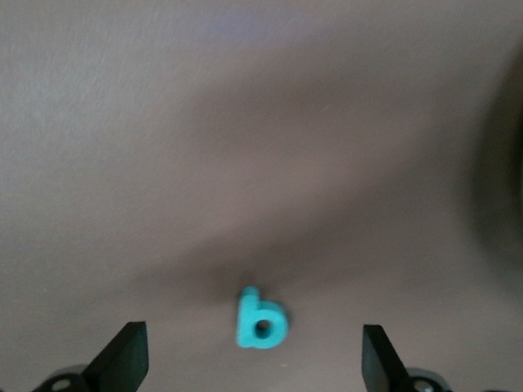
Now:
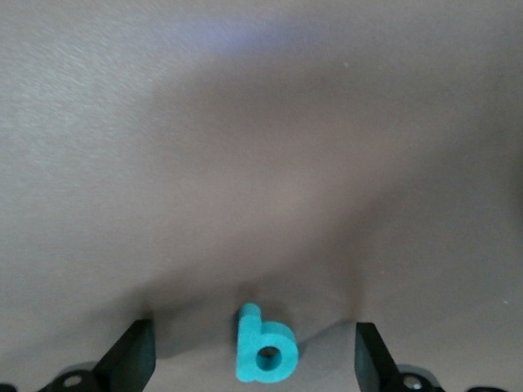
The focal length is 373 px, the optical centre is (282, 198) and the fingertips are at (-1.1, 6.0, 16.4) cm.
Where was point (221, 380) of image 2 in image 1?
[224, 344]
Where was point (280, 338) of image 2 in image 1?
[274, 314]
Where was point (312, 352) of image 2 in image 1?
[298, 325]
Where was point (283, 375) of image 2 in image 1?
[275, 342]
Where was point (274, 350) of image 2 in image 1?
[268, 323]
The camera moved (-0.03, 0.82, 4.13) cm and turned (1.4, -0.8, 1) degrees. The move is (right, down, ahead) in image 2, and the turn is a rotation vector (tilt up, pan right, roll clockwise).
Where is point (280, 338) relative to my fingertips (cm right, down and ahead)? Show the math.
Same point in image 1: (274, 314)
Lens distortion: small
Without the rotation = (274, 314) rotated by (-1.4, 0.8, -1) degrees = (281, 324)
Shift in y = 324 - 338 = -14 px
Pixels from centre = 324 - 198 = 126 px
Depth = (focal length × move down - pixels from centre × move ahead) / shift = (373 × 0.82 - 126 × 4.13) / (-14) = (305.86 - 520.38) / (-14) = -214.52 / (-14) = 15.3 cm
Right of the camera = (x - centre x) × depth / focal length = (280 - 282) × 15.3 / 373 = -0.1 cm
Down from the camera = (y - centre y) × depth / focal length = (338 - 198) × 15.3 / 373 = 5.7 cm
Offset = (right, down, depth) - fingertips = (-0.1, 5.7, 15.3) - (-1.1, 6.0, 16.4) = (1.0, -0.3, -1.1) cm
Is that point where the fingertips would close? yes
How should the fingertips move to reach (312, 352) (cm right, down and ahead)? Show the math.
Same point in image 1: (298, 325)
Lens distortion: small
Without the rotation = (298, 325) rotated by (-1.4, 0.8, -1) degrees = (306, 335)
Shift in y = 335 - 352 = -17 px
Pixels from centre = 335 - 198 = 137 px
Depth = (focal length × move down - pixels from centre × move ahead) / shift = (373 × 0.82 - 137 × 4.13) / (-17) = (305.86 - 565.81) / (-17) = -259.95 / (-17) = 15.3 cm
Right of the camera = (x - centre x) × depth / focal length = (312 - 282) × 15.3 / 373 = 1.2 cm
Down from the camera = (y - centre y) × depth / focal length = (352 - 198) × 15.3 / 373 = 6.3 cm
Offset = (right, down, depth) - fingertips = (1.2, 6.3, 15.3) - (-1.1, 6.0, 16.4) = (2.3, 0.3, -1.1) cm
Is that point where the fingertips would close? maybe
